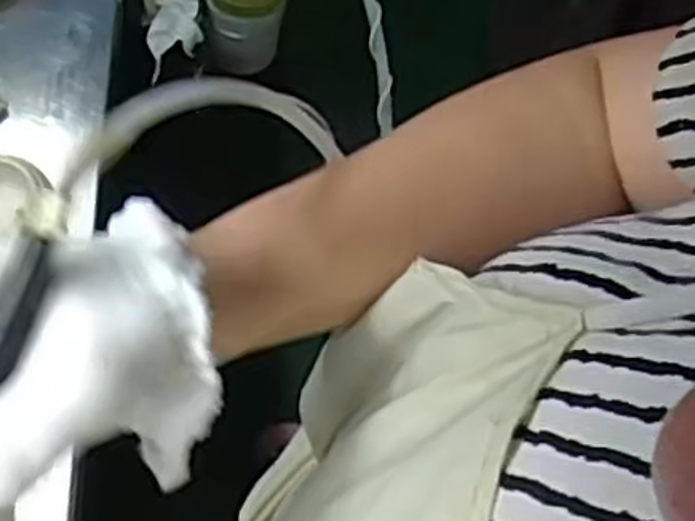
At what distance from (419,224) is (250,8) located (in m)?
0.563

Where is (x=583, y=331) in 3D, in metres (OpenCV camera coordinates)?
(0.058, 0.017, 0.268)

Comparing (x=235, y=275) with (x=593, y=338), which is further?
(x=235, y=275)

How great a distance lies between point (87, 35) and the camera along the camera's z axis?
79.8cm

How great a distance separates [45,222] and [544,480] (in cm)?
14.0

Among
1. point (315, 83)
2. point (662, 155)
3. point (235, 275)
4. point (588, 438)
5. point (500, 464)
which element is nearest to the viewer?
point (588, 438)

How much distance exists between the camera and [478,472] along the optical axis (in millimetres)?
265

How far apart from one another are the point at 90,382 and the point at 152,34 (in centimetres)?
65.3

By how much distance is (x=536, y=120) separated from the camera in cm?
37.8

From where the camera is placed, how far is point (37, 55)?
0.773m

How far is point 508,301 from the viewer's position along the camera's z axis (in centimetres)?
28.9

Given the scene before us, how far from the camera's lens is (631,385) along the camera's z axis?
0.237m

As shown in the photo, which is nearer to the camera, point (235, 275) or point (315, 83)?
point (235, 275)

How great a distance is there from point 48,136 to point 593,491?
616mm

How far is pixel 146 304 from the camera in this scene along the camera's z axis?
0.279m

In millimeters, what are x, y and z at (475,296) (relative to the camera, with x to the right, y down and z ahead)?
(36, 9, 298)

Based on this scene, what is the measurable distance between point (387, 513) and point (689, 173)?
0.502 ft

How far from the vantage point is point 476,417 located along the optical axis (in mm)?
275

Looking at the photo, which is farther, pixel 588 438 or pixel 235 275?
pixel 235 275

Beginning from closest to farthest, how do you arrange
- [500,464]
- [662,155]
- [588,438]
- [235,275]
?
[588,438] → [500,464] → [235,275] → [662,155]

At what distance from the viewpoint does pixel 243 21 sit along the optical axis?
88.4cm

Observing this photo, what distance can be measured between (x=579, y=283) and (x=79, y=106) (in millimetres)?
566

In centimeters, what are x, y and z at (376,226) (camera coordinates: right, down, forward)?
(0.9, -1.2, 34.4)
